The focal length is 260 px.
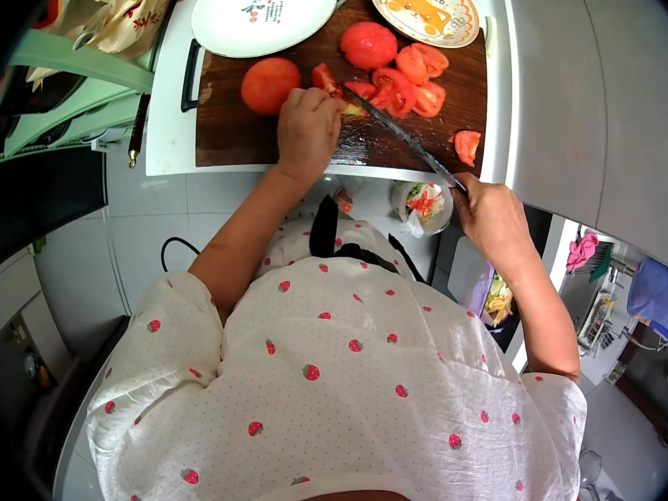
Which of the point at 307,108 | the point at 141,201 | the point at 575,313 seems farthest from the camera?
the point at 141,201

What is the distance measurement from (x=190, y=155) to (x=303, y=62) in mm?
207

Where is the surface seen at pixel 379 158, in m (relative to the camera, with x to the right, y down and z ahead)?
(0.063, -0.132, 0.347)

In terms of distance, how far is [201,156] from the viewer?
0.307 m

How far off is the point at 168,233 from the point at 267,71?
3.618 ft

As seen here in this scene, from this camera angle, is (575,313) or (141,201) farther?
(141,201)

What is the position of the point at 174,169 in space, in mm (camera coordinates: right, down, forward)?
(-246, -121, 322)

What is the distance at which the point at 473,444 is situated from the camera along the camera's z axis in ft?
0.348

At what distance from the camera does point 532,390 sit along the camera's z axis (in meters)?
0.177

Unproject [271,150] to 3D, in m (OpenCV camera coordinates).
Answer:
(-0.081, -0.126, 0.302)

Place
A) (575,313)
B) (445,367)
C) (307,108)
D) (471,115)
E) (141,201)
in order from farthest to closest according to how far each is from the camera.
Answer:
(141,201) > (575,313) > (471,115) > (307,108) > (445,367)

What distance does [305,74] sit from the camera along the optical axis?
273 mm

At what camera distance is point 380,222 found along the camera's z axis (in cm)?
123.2

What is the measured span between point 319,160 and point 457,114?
23.3cm

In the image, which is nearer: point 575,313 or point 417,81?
point 417,81

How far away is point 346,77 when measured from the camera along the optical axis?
0.958 feet

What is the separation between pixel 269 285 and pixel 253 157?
192 millimetres

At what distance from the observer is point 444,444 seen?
10.7 cm

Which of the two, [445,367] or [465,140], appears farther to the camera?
[465,140]

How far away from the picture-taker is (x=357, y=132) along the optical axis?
12.77 inches

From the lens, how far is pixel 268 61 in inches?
9.35

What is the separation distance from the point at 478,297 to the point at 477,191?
55.9cm

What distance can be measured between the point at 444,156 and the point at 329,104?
0.646ft
